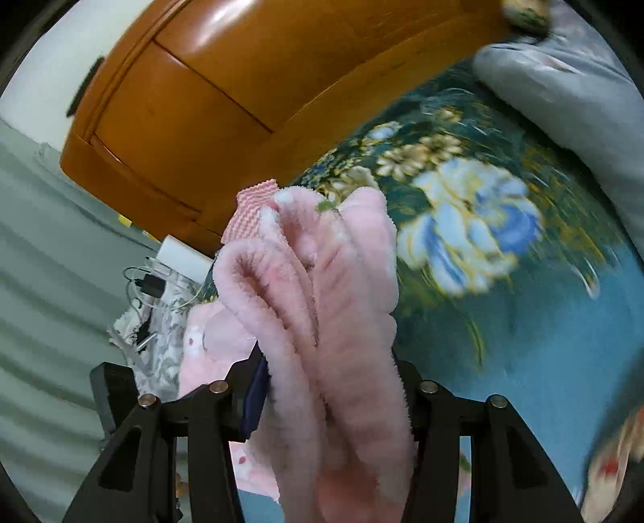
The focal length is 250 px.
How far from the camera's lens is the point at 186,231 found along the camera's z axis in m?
0.57

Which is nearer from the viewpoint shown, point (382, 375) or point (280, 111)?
point (382, 375)

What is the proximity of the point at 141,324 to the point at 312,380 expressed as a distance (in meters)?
0.79

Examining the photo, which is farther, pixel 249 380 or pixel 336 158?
pixel 336 158

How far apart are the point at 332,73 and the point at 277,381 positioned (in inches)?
20.60

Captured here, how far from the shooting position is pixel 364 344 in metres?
0.09

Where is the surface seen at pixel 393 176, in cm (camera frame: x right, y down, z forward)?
(10.9, -15.2, 34.5)

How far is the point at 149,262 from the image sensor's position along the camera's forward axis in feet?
1.78

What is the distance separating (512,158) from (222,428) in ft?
1.25

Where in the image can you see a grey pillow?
(564,81)

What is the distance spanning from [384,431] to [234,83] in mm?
536

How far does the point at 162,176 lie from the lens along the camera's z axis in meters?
0.45

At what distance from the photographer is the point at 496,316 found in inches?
7.53

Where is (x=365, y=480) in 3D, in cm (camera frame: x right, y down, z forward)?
(1.7, 8.0, 7.1)

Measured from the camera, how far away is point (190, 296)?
0.57 m

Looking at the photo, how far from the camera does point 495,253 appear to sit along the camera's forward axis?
21.3 centimetres

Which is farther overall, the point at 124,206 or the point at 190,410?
the point at 124,206

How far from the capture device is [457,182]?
0.891ft
